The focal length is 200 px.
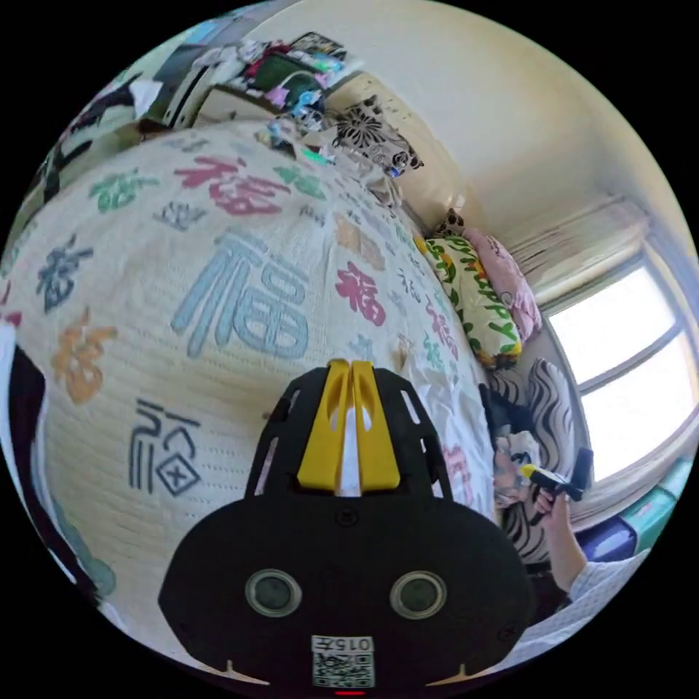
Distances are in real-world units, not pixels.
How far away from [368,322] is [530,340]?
6.154 feet

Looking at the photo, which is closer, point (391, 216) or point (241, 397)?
point (241, 397)

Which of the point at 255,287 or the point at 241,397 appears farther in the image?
the point at 255,287

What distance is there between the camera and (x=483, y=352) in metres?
1.199

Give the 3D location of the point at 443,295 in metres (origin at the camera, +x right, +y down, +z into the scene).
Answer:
(0.575, -0.391, 1.204)

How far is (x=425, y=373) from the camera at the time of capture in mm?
532

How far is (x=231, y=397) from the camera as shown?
19.7 centimetres

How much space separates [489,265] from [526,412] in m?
1.142

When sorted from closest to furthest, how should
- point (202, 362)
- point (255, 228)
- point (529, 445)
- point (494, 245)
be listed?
point (202, 362)
point (255, 228)
point (529, 445)
point (494, 245)

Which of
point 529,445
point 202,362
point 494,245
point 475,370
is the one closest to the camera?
point 202,362

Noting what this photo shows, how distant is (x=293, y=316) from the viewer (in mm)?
300

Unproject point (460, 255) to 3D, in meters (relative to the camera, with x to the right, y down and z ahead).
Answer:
(0.869, -0.818, 1.422)

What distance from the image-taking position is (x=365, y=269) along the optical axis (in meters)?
0.534

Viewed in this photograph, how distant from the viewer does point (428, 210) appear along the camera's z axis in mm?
1730

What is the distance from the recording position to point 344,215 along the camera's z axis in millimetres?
608

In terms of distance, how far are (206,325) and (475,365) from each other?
1.348 meters

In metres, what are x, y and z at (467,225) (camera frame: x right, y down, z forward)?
(1.287, -1.480, 1.823)

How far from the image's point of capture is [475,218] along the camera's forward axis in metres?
1.784

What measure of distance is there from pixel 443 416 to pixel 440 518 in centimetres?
52.9

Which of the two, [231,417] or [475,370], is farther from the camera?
[475,370]

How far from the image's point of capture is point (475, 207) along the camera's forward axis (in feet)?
5.564

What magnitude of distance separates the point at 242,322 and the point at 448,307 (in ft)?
3.946

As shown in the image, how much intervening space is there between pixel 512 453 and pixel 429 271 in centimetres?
113.2
